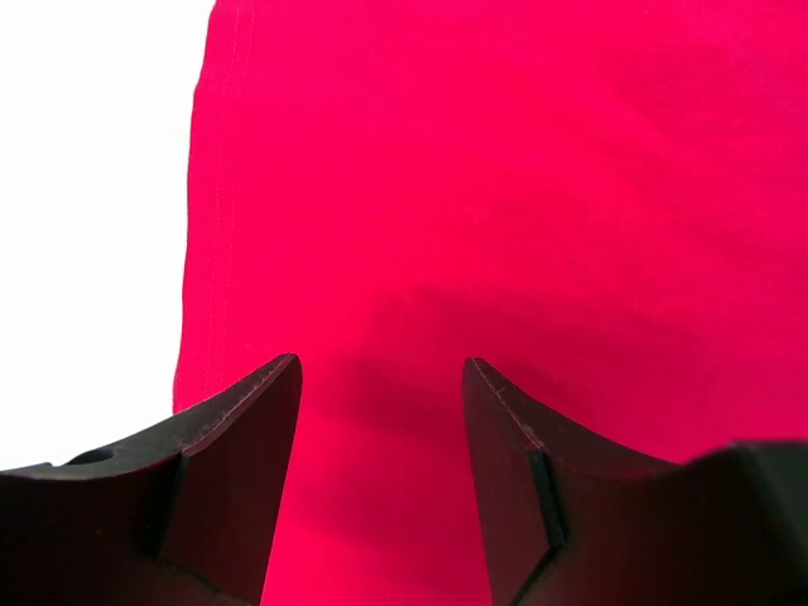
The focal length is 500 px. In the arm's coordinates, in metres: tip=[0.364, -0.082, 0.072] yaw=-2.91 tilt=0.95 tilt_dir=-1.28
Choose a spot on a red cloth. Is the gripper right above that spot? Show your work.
Red cloth: at (553, 190)
Where the gripper would land: (394, 360)
Gap right in the picture ≈ 0.061 m
Gap up in the picture ≈ 0.067 m
Picture right, in the arm's axes = (cos(yaw), sin(yaw)) = (cos(-2.91), sin(-2.91)) = (-0.973, -0.230)
Picture up, in the arm's axes = (-sin(yaw), cos(yaw)) = (0.230, -0.973)
Move = gap right × picture right + gap up × picture up = 0.061 × (-0.973, -0.230) + 0.067 × (0.230, -0.973) = (-0.044, -0.079) m
Goal = tip + move = (0.364, -0.082) + (-0.044, -0.079) = (0.320, -0.161) m
Length of the move = √((-0.044)² + (-0.079)²) = 0.090 m
Lined up (within 0.02 m)? 0.090 ≥ 0.02, so no
